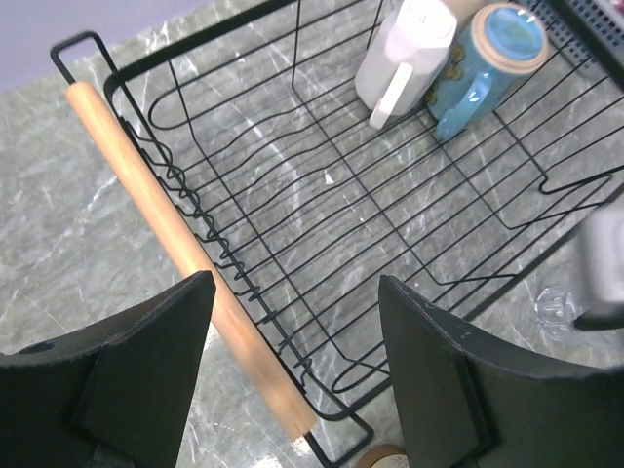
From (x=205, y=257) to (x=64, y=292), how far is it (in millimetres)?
257

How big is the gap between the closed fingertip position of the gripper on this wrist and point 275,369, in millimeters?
84

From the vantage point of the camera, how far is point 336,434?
39.5cm

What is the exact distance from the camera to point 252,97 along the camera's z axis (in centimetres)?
47.2

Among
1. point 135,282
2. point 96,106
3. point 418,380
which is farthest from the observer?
point 135,282

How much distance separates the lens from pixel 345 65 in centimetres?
50.4

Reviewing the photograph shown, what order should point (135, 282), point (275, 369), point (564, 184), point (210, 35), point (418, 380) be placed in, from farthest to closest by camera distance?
point (564, 184) → point (135, 282) → point (210, 35) → point (275, 369) → point (418, 380)

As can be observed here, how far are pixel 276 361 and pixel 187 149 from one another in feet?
1.017

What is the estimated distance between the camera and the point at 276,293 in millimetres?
416

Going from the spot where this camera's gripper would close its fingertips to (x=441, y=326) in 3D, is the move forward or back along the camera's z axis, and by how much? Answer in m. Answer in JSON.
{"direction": "back", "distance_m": 0.057}

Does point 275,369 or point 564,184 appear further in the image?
point 564,184

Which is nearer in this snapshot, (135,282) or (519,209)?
(135,282)

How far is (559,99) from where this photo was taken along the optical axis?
0.545 metres

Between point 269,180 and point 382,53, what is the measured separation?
184 millimetres

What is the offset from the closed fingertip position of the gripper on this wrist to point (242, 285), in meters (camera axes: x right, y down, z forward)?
(-0.068, 0.035, 0.262)

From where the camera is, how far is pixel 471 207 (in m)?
0.481

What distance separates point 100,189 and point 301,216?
22.5 centimetres

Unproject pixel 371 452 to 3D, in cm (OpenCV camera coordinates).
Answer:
(6.2, 22.0, 38.5)

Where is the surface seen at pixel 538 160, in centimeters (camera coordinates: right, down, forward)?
(31.0, -10.4, 51.5)

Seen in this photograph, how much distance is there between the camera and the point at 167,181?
0.425 meters

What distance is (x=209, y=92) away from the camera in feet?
1.526

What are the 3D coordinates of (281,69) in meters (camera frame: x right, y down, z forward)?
(-0.038, -0.214, 0.488)

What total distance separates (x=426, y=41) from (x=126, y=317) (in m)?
0.372

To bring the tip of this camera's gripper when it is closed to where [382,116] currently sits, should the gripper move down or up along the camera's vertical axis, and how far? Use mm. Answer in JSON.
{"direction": "up", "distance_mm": 147}

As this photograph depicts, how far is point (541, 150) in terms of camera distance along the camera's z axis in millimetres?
511

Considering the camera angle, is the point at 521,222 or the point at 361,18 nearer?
the point at 521,222
